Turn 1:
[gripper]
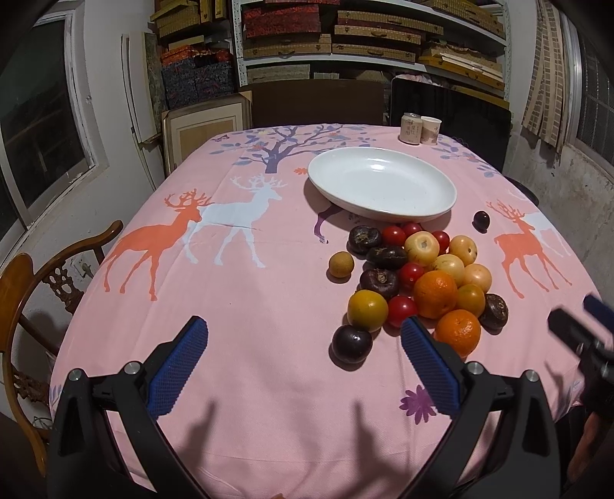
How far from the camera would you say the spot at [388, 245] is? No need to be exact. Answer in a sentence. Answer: In this image, the depth of the spot at [388, 245] is roughly 270mm.
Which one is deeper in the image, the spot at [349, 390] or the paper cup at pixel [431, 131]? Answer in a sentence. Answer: In terms of distance to the camera, between the paper cup at pixel [431, 131] and the spot at [349, 390] the larger belongs to the paper cup at pixel [431, 131].
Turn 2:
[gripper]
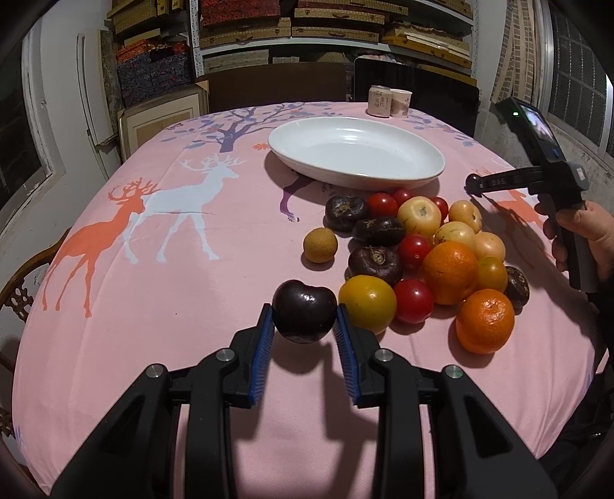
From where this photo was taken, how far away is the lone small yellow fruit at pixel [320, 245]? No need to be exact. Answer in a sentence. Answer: Along the camera's viewing axis, the lone small yellow fruit at pixel [320, 245] is 177mm out.
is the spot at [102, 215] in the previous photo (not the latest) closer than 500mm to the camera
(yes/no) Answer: No.
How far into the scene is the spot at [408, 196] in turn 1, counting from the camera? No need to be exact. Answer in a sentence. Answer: Looking through the camera, the spot at [408, 196] in turn 1 is about 363mm away.
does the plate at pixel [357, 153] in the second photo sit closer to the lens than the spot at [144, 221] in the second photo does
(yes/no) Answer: No.
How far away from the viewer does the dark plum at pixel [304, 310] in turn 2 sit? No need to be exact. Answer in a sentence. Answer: The dark plum at pixel [304, 310] in turn 2 lies at roughly 106mm from the camera.
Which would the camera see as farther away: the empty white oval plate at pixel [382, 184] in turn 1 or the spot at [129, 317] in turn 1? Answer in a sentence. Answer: Ranking the empty white oval plate at pixel [382, 184] in turn 1 and the spot at [129, 317] in turn 1 by depth, the farther comes out as the empty white oval plate at pixel [382, 184] in turn 1.
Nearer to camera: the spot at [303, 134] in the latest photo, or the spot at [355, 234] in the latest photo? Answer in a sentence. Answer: Comparing the spot at [303, 134] in the latest photo with the spot at [355, 234] in the latest photo, the nearer to the camera is the spot at [355, 234] in the latest photo.
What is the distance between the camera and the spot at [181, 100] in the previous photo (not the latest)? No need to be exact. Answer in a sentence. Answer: The spot at [181, 100] in the previous photo (not the latest) appears at a camera distance of 1267mm.
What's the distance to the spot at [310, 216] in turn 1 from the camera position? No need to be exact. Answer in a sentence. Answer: The distance between the lens and the spot at [310, 216] in turn 1 is 338mm.
